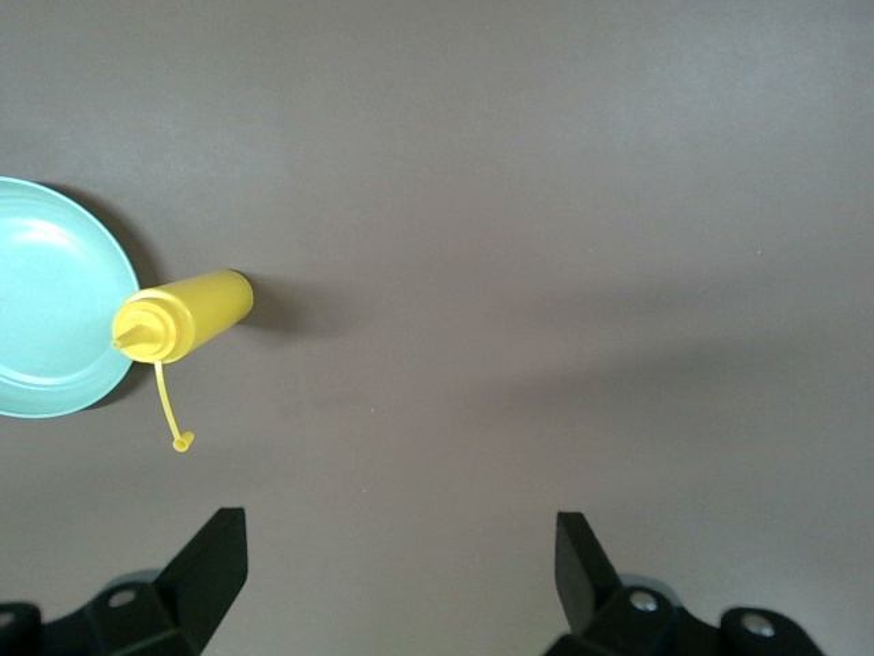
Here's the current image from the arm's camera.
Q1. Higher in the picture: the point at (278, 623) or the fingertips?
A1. the fingertips

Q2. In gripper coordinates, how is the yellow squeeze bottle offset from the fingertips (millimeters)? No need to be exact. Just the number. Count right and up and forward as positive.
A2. [-149, +48, +156]

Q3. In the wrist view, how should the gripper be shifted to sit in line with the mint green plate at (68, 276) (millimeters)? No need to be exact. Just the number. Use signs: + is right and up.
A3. [-301, +72]

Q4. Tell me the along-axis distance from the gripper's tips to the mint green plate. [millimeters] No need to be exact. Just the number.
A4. 292

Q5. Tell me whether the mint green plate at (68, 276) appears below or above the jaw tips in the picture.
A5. above

